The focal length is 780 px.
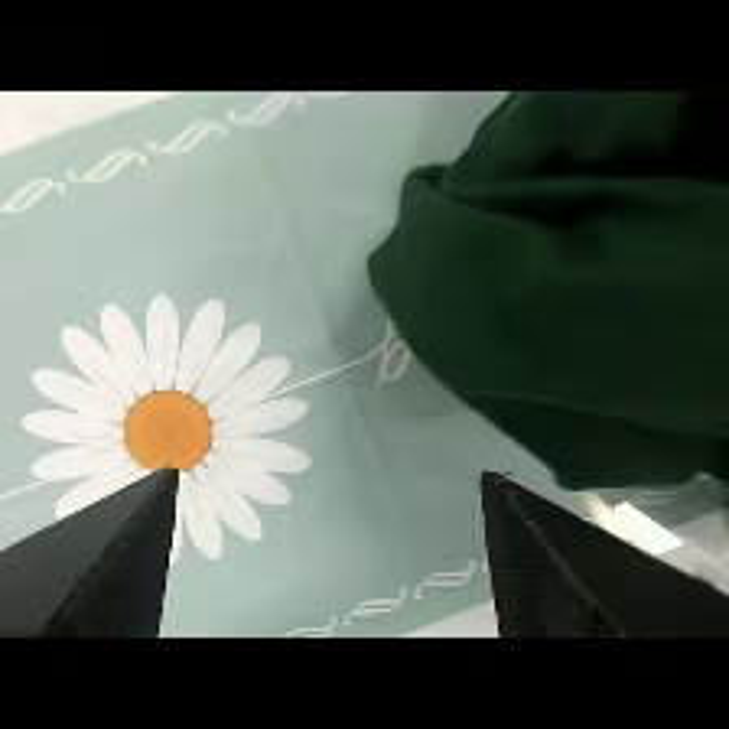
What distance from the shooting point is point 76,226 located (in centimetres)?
32.3

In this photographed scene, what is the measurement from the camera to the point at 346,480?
1.155 ft

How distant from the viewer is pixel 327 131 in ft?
1.09

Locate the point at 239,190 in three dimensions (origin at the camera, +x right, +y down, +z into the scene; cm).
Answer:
(-4.2, -7.9, 33.0)

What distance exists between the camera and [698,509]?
0.38 m

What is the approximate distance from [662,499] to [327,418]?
16.6 centimetres

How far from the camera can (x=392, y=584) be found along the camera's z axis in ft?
1.18

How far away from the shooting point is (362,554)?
357 mm

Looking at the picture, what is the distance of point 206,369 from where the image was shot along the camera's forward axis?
33.8 cm

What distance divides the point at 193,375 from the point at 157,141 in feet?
0.32

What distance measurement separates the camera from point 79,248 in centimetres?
32.5

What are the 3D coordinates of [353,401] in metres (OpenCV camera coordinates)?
(0.006, 0.011, 0.348)

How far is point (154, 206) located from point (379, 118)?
102 mm

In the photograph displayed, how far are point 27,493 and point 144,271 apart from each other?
0.11 m

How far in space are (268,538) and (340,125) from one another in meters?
0.18

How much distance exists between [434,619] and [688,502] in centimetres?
13.4

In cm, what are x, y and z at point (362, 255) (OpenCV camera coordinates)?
(1.0, -5.3, 34.0)

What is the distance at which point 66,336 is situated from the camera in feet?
1.08
